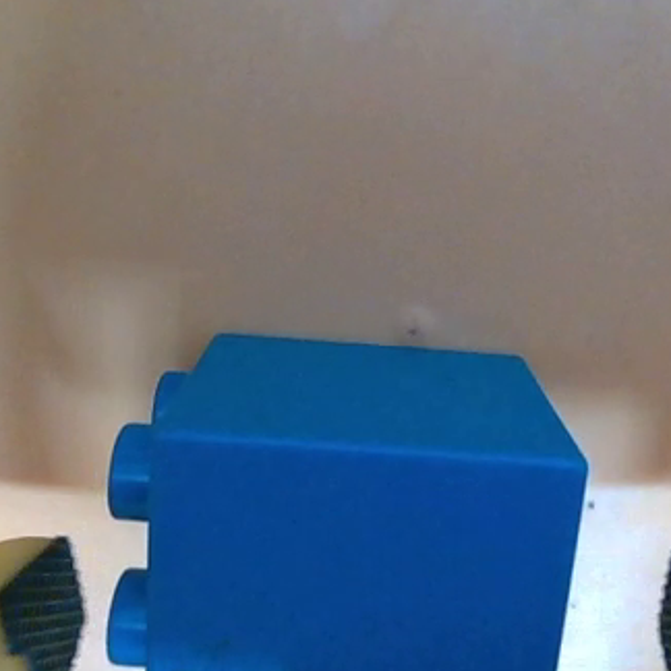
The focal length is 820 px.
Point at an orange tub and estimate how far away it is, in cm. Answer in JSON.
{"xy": [380, 94], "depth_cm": 9.5}
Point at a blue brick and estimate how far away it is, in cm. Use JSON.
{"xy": [361, 551], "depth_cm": 7.2}
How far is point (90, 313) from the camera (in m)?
0.10
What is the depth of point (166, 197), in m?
0.10
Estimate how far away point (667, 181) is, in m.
0.10
